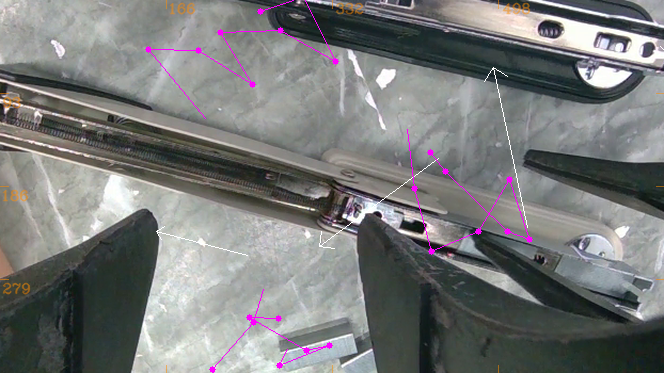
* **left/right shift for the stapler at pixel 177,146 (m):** left by 0.030
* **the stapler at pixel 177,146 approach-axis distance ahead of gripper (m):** 0.032
